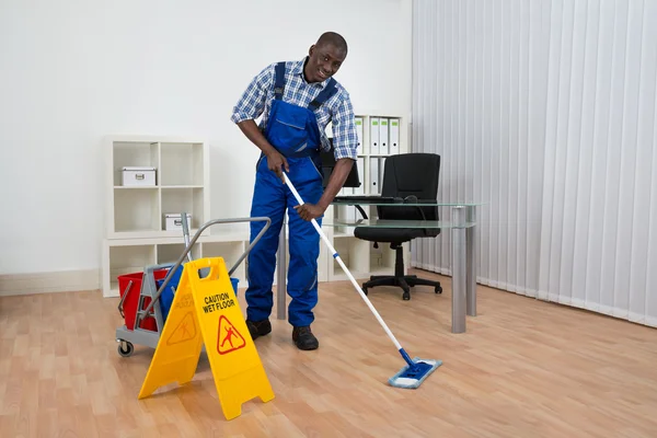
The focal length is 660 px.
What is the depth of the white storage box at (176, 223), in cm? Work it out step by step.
Edges: (163, 222), (191, 222)
Physical size ≈ 19.6 cm
Apparent size = 191 − 163 = 28 px
Distance = focal length × physical size / apparent size = 660 × 19.6 / 28 = 462.0 cm
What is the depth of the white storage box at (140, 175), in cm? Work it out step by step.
Edges: (121, 176), (156, 176)
Physical size ≈ 24.0 cm
Apparent size = 156 − 121 = 35 px
Distance = focal length × physical size / apparent size = 660 × 24.0 / 35 = 452.6 cm
